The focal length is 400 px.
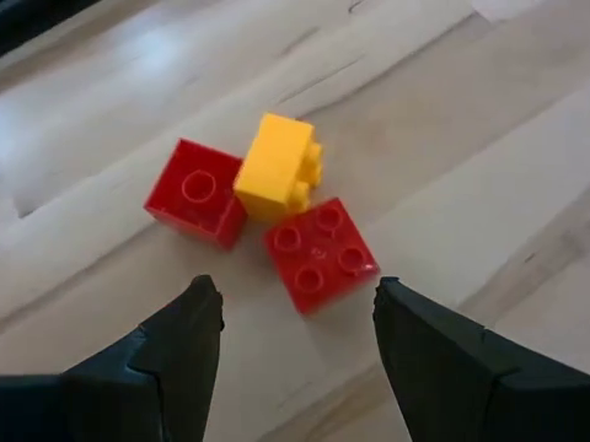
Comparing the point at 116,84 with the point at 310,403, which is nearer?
the point at 310,403

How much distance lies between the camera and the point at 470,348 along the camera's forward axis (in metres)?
0.069

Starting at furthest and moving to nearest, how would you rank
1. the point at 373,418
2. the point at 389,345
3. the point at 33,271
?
1. the point at 33,271
2. the point at 373,418
3. the point at 389,345

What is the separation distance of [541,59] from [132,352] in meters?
0.204

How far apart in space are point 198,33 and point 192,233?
0.110 metres

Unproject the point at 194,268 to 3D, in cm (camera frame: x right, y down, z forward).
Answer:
(-4.1, 1.9, 16.0)

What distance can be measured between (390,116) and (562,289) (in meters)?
0.094

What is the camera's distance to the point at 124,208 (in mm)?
170

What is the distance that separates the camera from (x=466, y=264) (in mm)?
156

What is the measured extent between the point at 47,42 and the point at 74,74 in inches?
1.18

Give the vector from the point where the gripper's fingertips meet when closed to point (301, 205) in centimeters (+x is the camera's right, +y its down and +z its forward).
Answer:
(0.1, -2.6, 3.2)

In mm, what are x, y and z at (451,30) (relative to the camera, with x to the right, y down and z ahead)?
(72, -89, 191)

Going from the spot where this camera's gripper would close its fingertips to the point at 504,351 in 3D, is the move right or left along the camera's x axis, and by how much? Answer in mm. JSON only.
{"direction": "right", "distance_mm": 33}

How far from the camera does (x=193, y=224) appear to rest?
0.476 ft

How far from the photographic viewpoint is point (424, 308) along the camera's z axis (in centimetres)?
8.6

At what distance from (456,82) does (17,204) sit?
0.679 feet

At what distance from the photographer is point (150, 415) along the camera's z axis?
0.054 metres

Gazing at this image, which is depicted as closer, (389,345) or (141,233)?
(389,345)

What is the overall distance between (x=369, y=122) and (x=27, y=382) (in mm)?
166

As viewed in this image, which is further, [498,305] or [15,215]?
[15,215]

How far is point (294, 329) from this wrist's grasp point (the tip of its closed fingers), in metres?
0.047

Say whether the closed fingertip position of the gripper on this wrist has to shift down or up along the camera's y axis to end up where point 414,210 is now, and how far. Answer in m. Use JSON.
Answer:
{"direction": "up", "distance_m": 0.024}

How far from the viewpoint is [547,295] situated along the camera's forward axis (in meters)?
0.152

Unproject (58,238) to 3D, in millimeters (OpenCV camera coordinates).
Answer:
(-105, 8, 167)

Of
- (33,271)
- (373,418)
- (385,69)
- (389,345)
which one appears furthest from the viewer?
(385,69)

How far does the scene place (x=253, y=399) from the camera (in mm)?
144

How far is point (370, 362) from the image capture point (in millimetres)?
147
